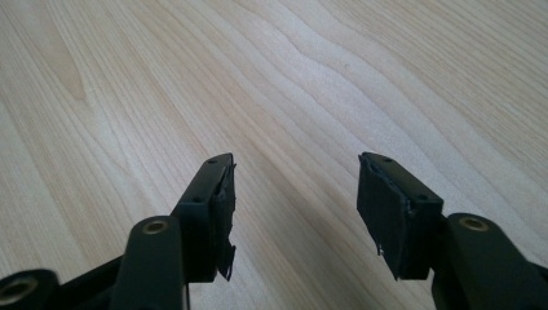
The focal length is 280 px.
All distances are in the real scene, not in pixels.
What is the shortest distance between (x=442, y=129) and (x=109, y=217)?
163mm

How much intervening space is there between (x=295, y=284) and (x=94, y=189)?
10.7 centimetres

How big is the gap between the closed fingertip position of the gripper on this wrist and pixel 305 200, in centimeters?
2.2

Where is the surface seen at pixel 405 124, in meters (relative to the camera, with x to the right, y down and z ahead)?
(0.062, -0.014, 0.132)

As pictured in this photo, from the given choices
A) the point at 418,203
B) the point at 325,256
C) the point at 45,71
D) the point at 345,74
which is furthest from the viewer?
the point at 45,71

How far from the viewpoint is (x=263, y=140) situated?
0.450ft

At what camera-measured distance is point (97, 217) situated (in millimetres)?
135

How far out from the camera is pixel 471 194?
0.121 m

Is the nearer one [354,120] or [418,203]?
[418,203]

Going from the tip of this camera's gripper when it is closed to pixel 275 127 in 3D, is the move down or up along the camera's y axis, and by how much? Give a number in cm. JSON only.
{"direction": "up", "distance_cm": 2.0}

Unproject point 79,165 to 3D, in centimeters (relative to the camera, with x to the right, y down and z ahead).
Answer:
(-10.0, 0.6, 14.4)

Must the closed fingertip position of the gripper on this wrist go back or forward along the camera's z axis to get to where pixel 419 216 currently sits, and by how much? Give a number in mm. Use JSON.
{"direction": "back", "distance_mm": 45}

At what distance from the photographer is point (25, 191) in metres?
0.143

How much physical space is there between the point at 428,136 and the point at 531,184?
4.5 cm

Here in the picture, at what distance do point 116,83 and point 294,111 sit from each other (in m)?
0.100

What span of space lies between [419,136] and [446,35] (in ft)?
0.188

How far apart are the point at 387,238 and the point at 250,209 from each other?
0.067 metres

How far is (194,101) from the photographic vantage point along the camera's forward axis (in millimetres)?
147

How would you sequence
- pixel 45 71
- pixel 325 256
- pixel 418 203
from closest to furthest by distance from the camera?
pixel 418 203 < pixel 325 256 < pixel 45 71

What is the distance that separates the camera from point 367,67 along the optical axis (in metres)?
0.142

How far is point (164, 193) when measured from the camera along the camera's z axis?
0.443ft

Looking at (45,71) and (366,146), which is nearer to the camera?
(366,146)

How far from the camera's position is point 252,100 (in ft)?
0.471

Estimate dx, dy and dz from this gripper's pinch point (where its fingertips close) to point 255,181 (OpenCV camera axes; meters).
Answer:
(-0.017, 0.006, 0.020)

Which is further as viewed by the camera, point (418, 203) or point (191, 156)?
point (191, 156)

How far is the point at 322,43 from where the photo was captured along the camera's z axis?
14.8 cm

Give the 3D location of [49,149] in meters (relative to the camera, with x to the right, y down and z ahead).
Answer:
(-0.119, -0.003, 0.148)
